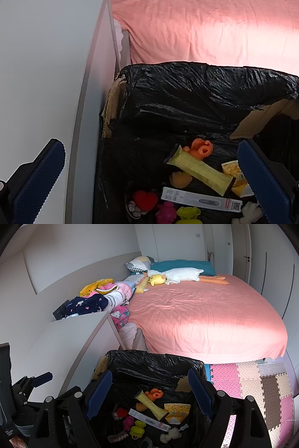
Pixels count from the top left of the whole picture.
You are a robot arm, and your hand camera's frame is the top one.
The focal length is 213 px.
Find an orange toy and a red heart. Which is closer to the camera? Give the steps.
Orange toy: at (201, 148), depth: about 43.0 cm
Red heart: at (146, 200), depth: about 36.9 cm
Depths: 36.9 < 43.0
Closer to the camera: red heart
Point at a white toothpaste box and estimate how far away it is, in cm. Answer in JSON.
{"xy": [201, 200], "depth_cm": 36.3}
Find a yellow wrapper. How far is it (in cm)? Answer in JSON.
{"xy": [199, 170], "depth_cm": 38.3}
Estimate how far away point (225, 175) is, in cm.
38.2
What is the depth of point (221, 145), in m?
0.452
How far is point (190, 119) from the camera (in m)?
0.396
